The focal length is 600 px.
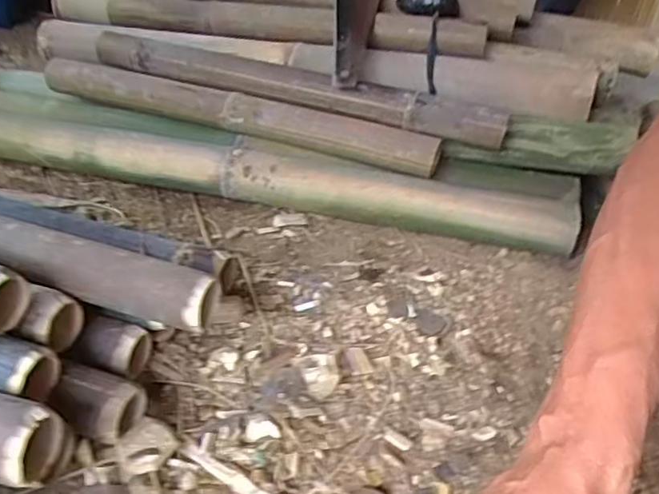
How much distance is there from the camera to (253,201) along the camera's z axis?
90.3 centimetres

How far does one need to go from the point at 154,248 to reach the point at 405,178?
1.196 feet

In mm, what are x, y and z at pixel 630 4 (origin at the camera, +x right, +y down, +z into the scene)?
(900, -726, 1816)

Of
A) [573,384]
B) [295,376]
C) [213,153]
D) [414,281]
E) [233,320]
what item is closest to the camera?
[573,384]

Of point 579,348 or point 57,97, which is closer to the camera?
point 579,348

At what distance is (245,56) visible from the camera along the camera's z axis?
0.937 m

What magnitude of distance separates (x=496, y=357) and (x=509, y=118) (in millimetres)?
339

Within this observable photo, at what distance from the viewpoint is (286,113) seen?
89.6 centimetres

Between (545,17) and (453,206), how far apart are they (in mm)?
473

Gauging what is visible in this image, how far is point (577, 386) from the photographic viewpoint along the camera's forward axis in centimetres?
32.2

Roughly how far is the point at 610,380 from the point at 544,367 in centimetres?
39.7

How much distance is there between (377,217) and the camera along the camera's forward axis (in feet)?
2.859

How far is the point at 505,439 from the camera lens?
0.590m

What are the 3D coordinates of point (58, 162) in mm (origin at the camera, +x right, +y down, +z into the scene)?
(-418, -130, 913)

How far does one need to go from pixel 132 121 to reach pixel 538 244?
64.0 centimetres

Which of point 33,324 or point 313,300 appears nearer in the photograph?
point 33,324

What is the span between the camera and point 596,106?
89.6 cm

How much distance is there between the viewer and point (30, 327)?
1.683 feet

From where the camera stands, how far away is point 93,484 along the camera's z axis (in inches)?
19.76

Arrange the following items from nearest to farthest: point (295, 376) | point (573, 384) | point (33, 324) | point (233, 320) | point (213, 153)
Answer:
1. point (573, 384)
2. point (33, 324)
3. point (295, 376)
4. point (233, 320)
5. point (213, 153)

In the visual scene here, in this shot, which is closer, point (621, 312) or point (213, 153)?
point (621, 312)

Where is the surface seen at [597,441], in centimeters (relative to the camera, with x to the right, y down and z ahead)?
(13.1, 9.5, 29.7)

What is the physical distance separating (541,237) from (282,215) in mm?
366
